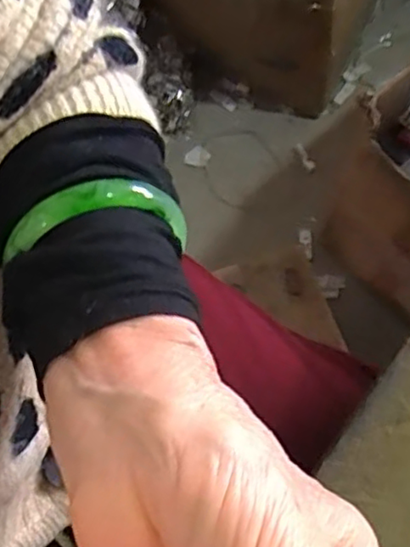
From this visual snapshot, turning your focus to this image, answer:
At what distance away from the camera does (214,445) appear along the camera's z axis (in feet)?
0.57

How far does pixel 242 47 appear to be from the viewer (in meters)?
1.00

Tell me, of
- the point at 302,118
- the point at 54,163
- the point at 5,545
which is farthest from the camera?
the point at 302,118

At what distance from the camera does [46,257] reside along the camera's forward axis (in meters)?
0.23

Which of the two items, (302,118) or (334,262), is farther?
(302,118)

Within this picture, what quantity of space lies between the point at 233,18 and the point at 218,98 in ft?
0.79

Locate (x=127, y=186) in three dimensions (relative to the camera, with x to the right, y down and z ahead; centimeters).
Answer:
(-3.0, -3.4, 24.9)

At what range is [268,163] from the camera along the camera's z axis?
113.6cm

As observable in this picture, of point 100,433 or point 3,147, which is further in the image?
point 3,147

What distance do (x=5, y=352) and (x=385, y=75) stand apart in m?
1.03

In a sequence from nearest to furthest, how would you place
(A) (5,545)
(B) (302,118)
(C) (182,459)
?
(C) (182,459) < (A) (5,545) < (B) (302,118)

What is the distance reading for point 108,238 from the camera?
0.749ft

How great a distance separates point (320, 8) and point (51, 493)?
30.98 inches

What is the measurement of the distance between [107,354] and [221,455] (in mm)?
51

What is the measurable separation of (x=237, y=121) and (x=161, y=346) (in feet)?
3.31

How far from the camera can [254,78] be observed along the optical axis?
1.09m

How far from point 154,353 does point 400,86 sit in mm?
729

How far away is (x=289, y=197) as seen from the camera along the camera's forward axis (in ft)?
3.64

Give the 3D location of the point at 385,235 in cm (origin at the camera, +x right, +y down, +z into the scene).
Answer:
(25.1, -5.3, 87.0)

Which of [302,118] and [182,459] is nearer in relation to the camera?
[182,459]

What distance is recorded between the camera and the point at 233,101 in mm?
1172

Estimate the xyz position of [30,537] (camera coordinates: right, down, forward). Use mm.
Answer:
(-81, 122, 308)

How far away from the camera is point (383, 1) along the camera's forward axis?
1.24 meters
